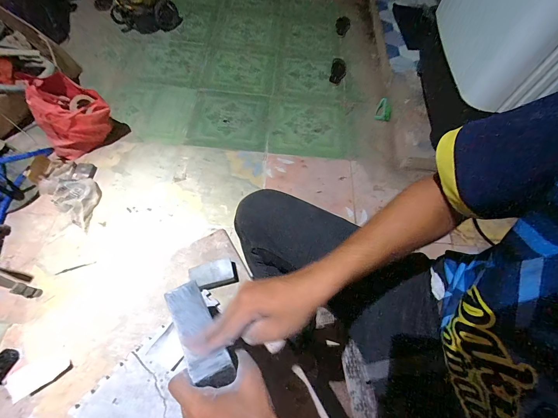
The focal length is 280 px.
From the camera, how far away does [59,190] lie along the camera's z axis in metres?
1.078

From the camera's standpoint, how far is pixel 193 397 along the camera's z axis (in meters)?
0.283

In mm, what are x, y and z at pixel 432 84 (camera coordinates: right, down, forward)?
(664, -541, 1223)

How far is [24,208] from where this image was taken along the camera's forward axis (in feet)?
3.575

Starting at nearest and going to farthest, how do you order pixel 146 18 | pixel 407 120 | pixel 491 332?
pixel 491 332, pixel 407 120, pixel 146 18

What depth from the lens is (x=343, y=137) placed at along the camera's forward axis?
4.466 ft

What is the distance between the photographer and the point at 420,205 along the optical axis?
0.361m

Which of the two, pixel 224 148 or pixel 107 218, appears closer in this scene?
pixel 107 218

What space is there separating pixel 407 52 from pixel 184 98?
117.7cm

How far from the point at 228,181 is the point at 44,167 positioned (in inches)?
29.05

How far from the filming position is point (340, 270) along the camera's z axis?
327 millimetres

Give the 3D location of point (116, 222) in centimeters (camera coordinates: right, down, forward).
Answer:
(-63.9, 5.4, 110.5)

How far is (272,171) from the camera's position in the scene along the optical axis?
4.169 feet

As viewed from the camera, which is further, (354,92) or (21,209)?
(354,92)

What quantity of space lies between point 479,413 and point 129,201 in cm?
121.0

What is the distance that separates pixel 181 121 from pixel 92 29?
2.788 ft

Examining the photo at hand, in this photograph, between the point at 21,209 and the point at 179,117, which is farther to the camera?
the point at 179,117

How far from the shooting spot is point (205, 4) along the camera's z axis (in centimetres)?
183.3

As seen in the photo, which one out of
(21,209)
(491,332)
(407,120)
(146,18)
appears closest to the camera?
(491,332)

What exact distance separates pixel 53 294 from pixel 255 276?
0.823m

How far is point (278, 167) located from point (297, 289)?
101.3 cm

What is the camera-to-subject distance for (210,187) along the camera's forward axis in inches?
47.71

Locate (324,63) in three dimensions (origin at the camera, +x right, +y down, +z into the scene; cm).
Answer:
(25.0, -80.8, 155.8)
